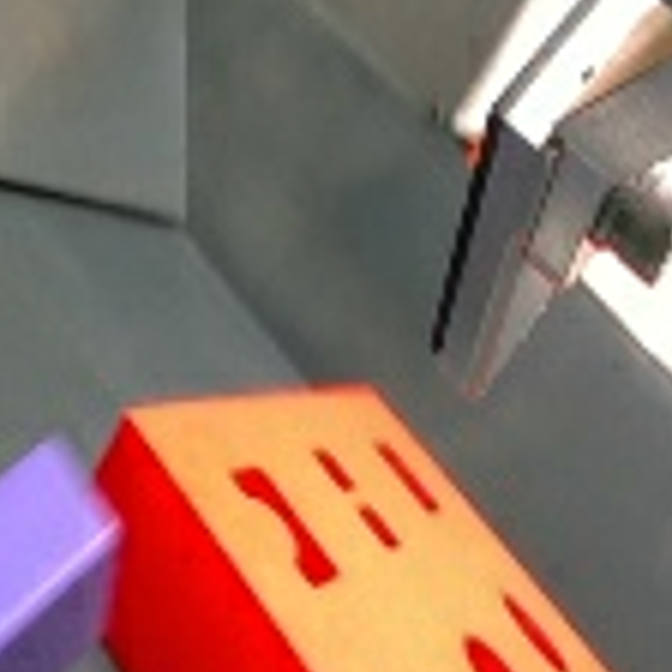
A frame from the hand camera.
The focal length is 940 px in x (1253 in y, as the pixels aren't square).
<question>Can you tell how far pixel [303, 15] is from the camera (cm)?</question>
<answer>It's roughly 64.5cm from the lens.</answer>
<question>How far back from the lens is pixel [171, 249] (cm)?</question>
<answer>59.7cm from the camera.</answer>
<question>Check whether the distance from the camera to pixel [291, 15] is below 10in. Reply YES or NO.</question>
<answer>NO</answer>
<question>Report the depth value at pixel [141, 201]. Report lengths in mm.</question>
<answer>About 588mm.</answer>
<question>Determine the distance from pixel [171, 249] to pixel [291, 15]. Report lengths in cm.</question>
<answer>I'd say 15.5cm.</answer>
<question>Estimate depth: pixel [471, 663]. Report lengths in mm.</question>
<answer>382mm, roughly.</answer>
